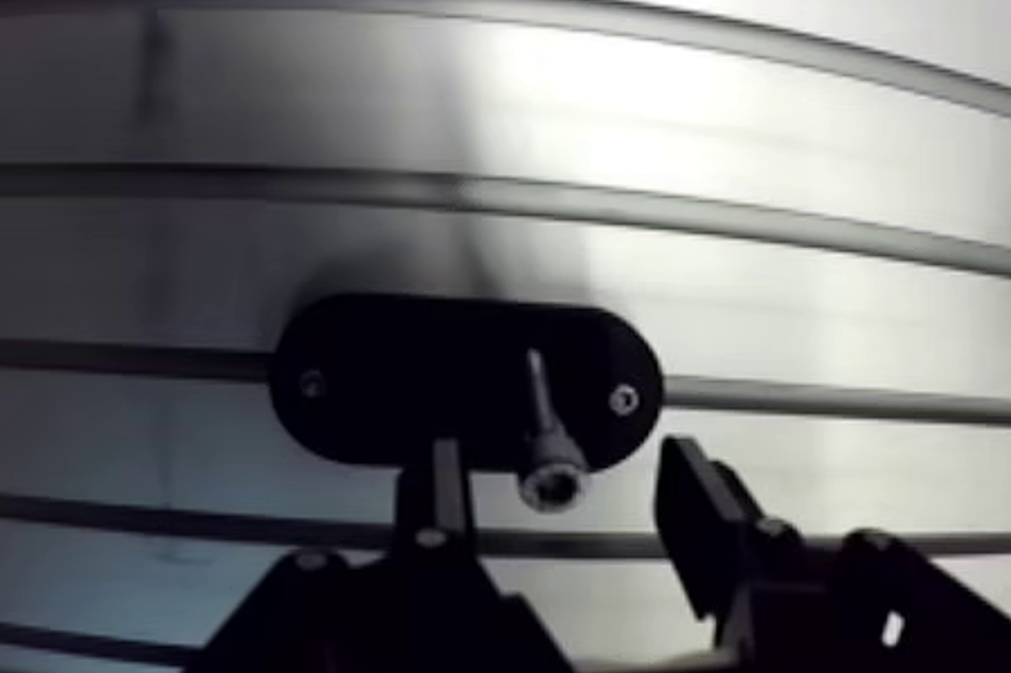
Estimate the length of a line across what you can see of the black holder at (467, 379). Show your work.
Physical span ≈ 10.3 cm
Edge pixels: (269, 389), (658, 414)
Span in pixels = √((658 − 269)² + (414 − 389)²) = 390 px
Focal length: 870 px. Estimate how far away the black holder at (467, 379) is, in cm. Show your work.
Depth = focal length × physical span ÷ span in pixels = 870 × 10.3 ÷ 390 = 23.0 cm
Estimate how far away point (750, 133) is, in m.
0.211
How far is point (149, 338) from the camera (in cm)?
22.8
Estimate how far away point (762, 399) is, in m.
0.242
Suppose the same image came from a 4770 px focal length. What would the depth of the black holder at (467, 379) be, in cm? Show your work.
Depth = focal length × physical span ÷ span in pixels = 4770 × 10.3 ÷ 390 = 126.0 cm
